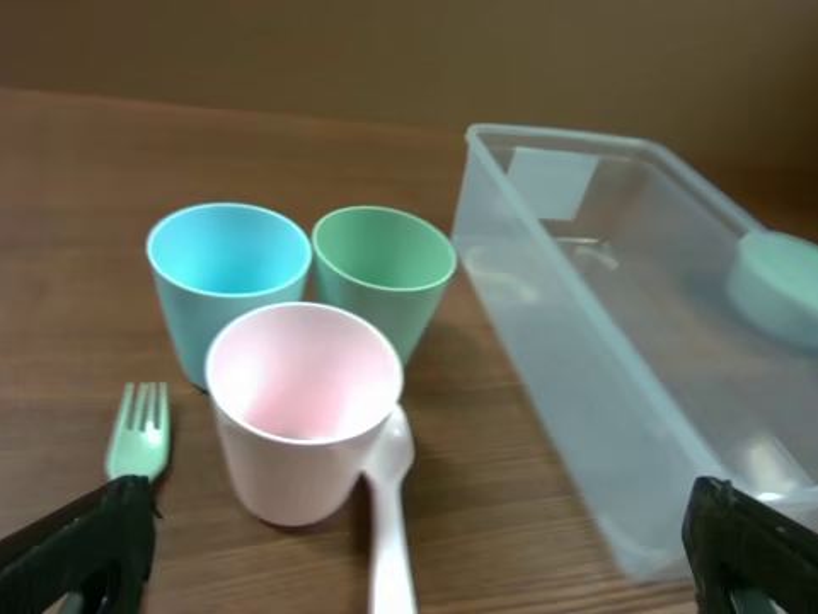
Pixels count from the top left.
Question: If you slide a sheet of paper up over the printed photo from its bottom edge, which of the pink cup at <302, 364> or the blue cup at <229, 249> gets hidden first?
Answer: the pink cup

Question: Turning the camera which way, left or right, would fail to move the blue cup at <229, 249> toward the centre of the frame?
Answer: right

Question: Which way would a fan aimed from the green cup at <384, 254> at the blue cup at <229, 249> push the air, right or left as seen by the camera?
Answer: left

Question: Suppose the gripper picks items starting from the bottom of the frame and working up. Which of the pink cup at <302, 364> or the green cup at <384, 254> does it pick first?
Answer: the pink cup

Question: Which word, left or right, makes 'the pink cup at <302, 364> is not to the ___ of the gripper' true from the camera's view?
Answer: right

